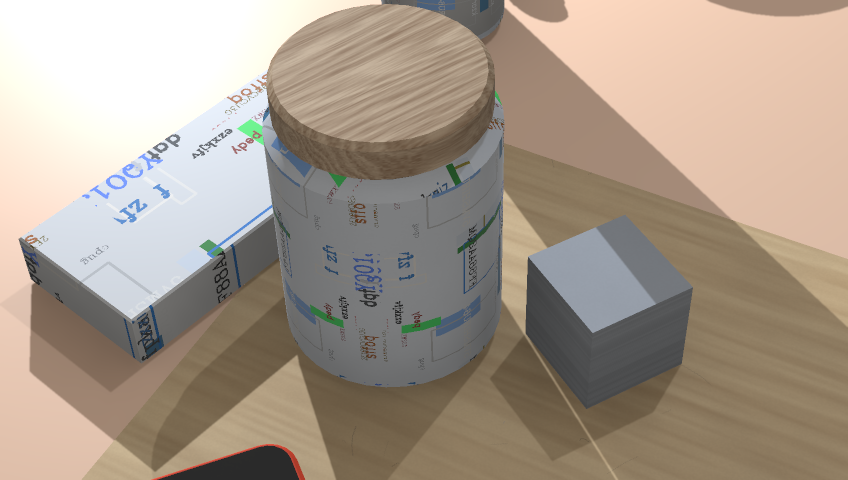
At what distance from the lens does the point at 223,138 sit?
1.894 feet

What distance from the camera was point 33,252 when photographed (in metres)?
0.541

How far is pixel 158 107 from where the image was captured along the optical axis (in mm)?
627

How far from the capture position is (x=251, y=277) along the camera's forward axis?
1.824 feet

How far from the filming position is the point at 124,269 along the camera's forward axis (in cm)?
53.1

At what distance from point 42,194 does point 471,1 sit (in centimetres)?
19.0

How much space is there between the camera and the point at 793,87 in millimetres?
625

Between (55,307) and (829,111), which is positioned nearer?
(55,307)

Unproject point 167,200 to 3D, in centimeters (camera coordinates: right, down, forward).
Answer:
(-9.3, -1.4, 55.4)

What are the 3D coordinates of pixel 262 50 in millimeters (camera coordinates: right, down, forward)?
(-69, -81, 651)

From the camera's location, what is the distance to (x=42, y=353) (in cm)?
53.5

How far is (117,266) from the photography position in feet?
1.745

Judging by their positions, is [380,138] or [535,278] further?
[535,278]

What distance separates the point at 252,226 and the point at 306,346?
5.3 cm

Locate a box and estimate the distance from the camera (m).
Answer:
(165, 230), 0.544 m

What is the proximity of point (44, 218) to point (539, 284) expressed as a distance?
20.0 cm

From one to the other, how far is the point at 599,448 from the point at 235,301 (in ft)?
0.469
